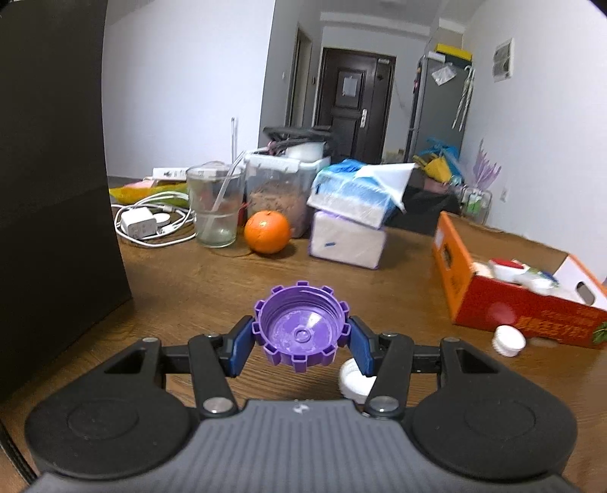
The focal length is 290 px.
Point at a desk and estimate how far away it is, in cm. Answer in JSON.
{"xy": [213, 281], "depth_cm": 32.6}
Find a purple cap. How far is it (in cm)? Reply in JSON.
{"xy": [302, 328], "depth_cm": 14.7}
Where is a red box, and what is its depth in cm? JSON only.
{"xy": [524, 315], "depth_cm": 25.9}
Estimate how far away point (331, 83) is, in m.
3.96
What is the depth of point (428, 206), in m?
1.41
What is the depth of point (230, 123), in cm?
245.9
